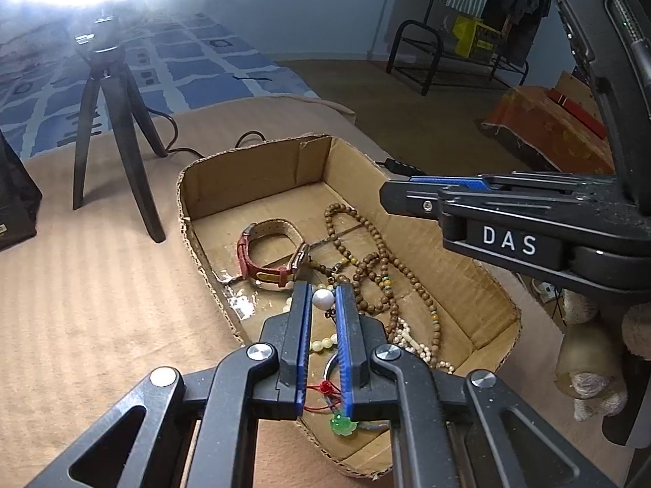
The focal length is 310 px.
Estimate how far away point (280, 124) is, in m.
0.44
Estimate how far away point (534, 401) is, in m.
0.20
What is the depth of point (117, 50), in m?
0.19
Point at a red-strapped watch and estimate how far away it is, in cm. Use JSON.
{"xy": [279, 276], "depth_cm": 23.3}
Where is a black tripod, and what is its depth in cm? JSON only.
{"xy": [111, 73], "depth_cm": 19.4}
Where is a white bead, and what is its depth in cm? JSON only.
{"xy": [324, 298], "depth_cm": 12.0}
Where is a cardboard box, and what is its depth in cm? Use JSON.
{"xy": [293, 177], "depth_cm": 32.8}
